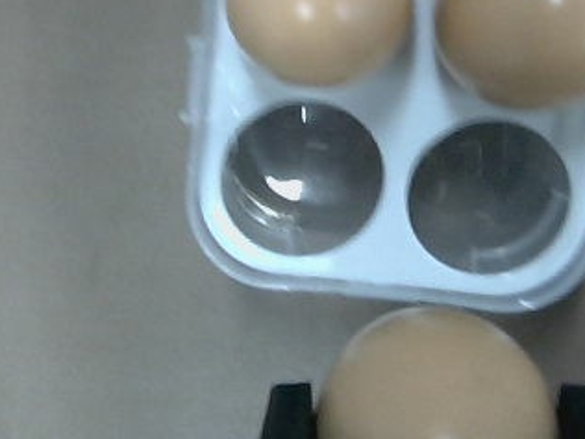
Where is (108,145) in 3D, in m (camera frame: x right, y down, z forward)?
(-0.052, -0.021, 0.246)

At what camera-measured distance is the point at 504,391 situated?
137 millimetres

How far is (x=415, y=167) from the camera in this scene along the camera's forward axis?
8.38 inches

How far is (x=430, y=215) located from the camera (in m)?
0.240

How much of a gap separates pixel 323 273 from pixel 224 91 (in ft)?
0.169

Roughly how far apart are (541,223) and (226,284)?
0.092 meters

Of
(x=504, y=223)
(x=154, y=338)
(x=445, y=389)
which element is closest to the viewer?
(x=445, y=389)

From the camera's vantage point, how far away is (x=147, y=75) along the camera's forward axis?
0.785 feet

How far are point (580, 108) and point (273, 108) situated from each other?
0.074 m

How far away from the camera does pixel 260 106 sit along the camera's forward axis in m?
0.208

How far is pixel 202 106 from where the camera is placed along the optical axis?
0.684ft

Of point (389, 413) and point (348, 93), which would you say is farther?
point (348, 93)

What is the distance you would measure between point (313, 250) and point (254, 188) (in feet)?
0.080

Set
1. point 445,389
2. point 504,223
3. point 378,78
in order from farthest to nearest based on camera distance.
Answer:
point 504,223 > point 378,78 > point 445,389

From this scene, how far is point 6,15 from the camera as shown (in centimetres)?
23.8

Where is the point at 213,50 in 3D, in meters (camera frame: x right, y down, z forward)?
(-0.019, -0.040, 0.205)

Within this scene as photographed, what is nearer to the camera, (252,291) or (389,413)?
(389,413)

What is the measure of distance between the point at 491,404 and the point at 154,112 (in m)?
0.141

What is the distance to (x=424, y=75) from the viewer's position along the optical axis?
0.204 meters

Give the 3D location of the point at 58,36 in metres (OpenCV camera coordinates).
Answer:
(-0.064, -0.051, 0.238)

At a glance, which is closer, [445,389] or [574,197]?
[445,389]

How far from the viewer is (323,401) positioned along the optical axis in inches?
5.91
